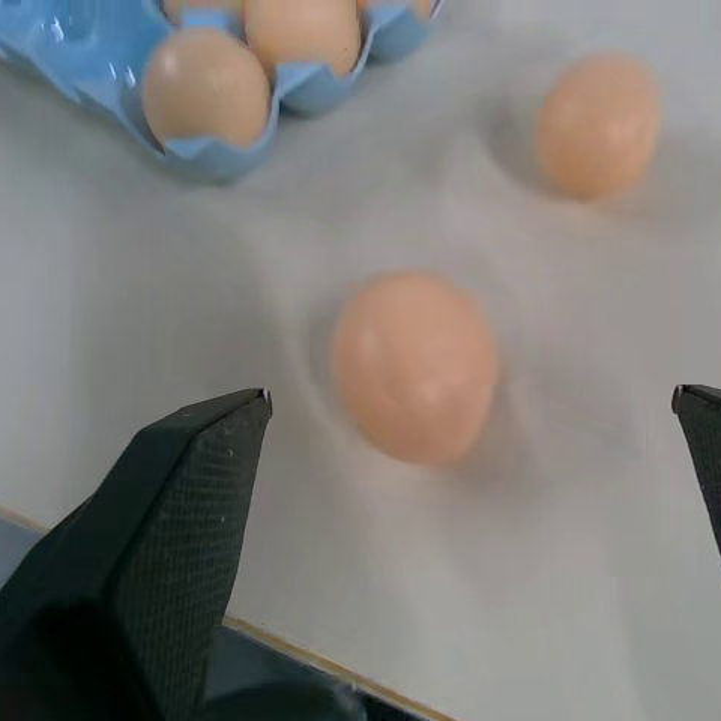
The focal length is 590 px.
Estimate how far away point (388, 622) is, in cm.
13.1
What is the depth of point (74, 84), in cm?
20.4
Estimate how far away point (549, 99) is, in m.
0.185
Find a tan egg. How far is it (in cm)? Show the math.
Position in the image: (598, 120)
Edges: (536, 126), (658, 126)
Apparent size = 658 - 536 = 122 px
True size ≈ 3.7 cm
Distance from the camera = focal length * true size / apparent size = 590 * 3.7 / 122 = 17.9 cm
